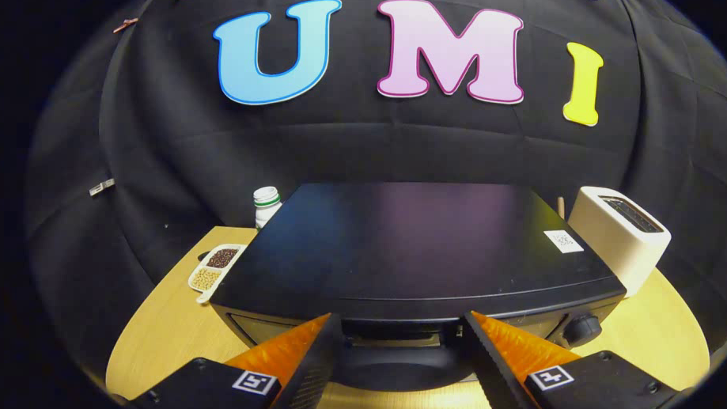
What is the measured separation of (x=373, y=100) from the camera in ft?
1.857

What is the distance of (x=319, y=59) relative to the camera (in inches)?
20.27

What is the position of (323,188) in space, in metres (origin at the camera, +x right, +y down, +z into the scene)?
(-0.052, -0.024, 0.333)

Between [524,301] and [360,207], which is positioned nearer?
[524,301]

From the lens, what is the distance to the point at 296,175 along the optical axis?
2.207 feet

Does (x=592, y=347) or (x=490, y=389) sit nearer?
(x=490, y=389)

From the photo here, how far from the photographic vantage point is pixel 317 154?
0.642 meters

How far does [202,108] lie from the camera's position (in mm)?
567

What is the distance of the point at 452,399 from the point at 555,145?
0.741 m

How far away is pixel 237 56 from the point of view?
1.628 ft

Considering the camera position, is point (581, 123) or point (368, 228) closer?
point (368, 228)

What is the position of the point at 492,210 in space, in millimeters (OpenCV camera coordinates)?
(136, 7, 252)

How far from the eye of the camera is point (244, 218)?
0.740m

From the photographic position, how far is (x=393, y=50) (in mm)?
496

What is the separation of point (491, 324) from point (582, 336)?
11.3cm

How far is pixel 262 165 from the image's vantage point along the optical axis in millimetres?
662

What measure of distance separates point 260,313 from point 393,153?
54.8cm

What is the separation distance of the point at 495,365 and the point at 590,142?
0.855m

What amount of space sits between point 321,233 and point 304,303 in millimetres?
90

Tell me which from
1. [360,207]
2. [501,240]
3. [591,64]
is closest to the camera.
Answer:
[501,240]

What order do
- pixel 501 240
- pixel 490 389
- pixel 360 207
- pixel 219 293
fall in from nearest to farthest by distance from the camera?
pixel 490 389, pixel 219 293, pixel 501 240, pixel 360 207

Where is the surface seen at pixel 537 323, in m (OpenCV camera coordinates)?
(0.120, 0.098, 0.134)

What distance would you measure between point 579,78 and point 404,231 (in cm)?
75.9
